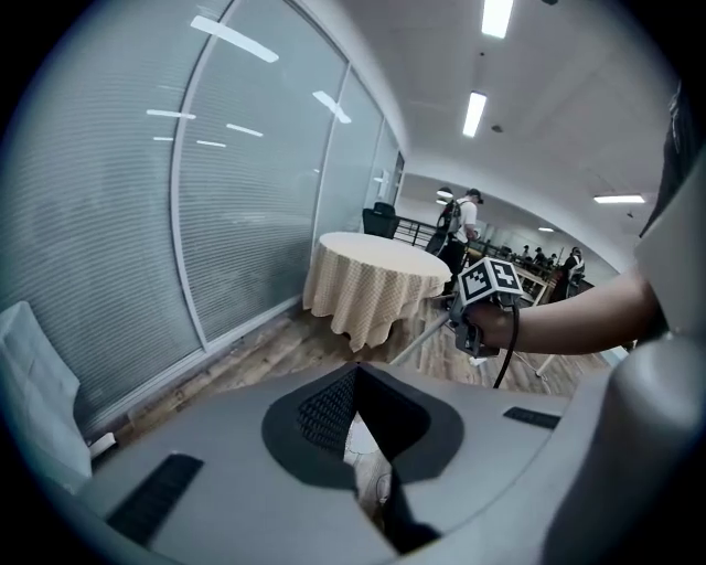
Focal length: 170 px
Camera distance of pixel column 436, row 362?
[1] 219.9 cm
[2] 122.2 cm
[2] 122.2 cm
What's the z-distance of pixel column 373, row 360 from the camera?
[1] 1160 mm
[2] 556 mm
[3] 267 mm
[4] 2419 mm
[1] 1160 mm
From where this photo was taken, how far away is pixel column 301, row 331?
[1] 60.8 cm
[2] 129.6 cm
[2] 129.6 cm
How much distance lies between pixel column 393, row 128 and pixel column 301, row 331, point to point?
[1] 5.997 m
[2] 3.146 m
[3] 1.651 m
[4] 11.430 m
[2] 3.146 m
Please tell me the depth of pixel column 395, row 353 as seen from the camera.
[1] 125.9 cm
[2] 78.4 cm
[1] 125.9 cm
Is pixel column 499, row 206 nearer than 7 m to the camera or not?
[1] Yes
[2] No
[1] Yes
